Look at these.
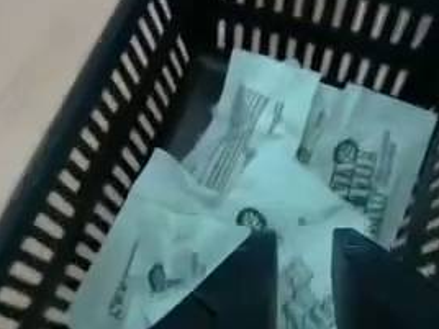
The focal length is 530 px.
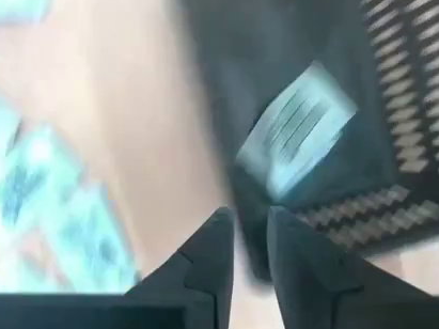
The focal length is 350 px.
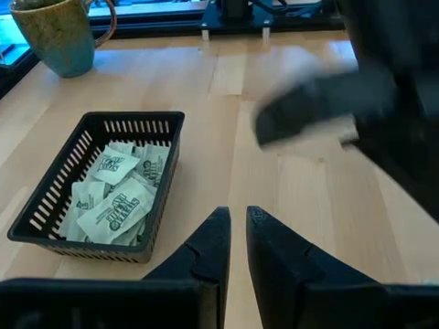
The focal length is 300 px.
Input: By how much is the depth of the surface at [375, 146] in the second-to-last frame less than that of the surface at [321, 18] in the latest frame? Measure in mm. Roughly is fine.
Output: 340
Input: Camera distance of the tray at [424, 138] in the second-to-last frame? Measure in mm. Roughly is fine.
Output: 173
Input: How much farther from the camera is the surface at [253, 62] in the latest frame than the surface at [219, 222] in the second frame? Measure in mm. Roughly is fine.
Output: 391
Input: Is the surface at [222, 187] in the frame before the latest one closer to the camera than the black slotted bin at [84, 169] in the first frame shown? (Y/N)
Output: N
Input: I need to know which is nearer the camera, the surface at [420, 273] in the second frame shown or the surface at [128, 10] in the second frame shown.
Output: surface at [128, 10] in the second frame shown
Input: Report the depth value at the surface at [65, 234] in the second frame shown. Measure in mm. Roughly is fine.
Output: 181
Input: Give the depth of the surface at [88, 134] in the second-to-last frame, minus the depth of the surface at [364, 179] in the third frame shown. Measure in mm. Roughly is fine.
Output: -125
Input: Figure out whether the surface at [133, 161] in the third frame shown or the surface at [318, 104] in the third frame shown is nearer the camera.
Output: surface at [318, 104] in the third frame shown
